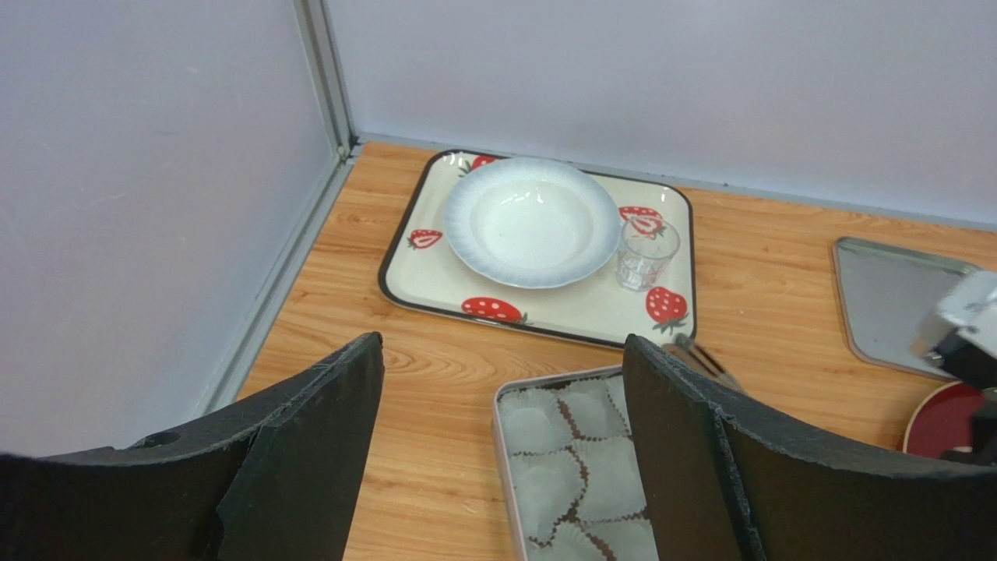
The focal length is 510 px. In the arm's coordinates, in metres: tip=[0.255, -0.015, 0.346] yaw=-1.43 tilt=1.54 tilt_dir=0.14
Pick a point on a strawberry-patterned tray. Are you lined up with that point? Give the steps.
Strawberry-patterned tray: at (590, 312)
Where the gripper would land if it went straight down: below the image
Offset right in the image ≈ 0.109 m
Offset up in the image ≈ 0.250 m
Image right, in the arm's axes = (cos(yaw), sin(yaw)) = (cos(-1.43), sin(-1.43)) = (0.140, -0.990)
Image up, in the arm's axes = (-sin(yaw), cos(yaw)) = (0.990, 0.140)
Move = offset right × image right + offset up × image up = 0.109 × (0.140, -0.990) + 0.250 × (0.990, 0.140) = (0.263, -0.073) m
Target = tip + move = (0.255, -0.015) + (0.263, -0.073) = (0.518, -0.088) m
Distance to move = √(0.263² + (-0.073)²) = 0.273 m
Lined up (within 0.02 m)? 0.273 ≥ 0.02, so no
